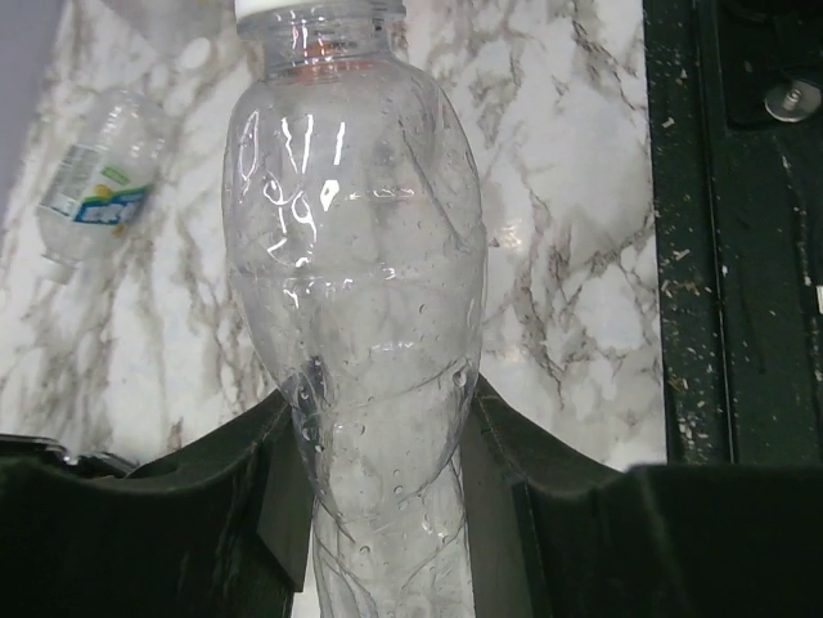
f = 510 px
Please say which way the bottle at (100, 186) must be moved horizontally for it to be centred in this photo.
right
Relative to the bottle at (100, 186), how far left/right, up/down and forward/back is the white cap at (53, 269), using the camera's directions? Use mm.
left by 49, down by 78, forward by 6
